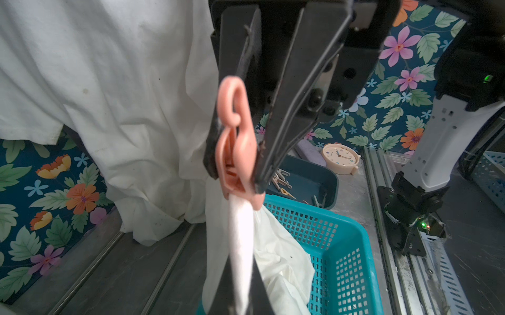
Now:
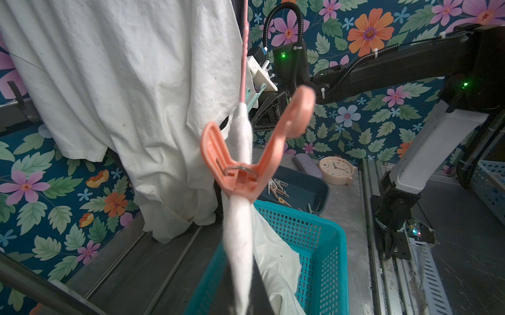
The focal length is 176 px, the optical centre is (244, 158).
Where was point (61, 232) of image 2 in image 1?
[2, 239]
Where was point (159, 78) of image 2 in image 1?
[141, 15]
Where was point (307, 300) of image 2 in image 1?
[323, 308]
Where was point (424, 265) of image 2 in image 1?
[440, 262]
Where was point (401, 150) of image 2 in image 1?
[405, 138]
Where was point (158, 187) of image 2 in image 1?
[140, 179]
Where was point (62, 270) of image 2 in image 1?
[9, 287]
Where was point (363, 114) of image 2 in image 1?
[372, 98]
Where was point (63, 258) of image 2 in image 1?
[9, 272]
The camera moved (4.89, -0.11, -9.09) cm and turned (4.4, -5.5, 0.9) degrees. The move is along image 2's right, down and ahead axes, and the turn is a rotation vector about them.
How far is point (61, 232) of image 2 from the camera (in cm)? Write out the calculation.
Match in image 1: (2, 239)
Lens distortion: small
Without the rotation = (2, 239) rotated by (-4.4, 5.5, -0.9) degrees = (39, 249)
Shift in x = 39 - 61 = -22 px
Pixels from centre = 39 - 244 = -205 px
Depth = (focal length * move right - pixels from centre * move ahead) / shift = (176 * 4.89 - (-205) * (-9.09)) / (-22) = (860.64 - 1863.45) / (-22) = -1002.81 / (-22) = 45.6 cm
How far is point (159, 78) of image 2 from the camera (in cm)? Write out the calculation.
Match in image 1: (141, 15)
Lens distortion: small, but non-square pixels can throw off triangulation
Depth by eye ~ 30.8 cm
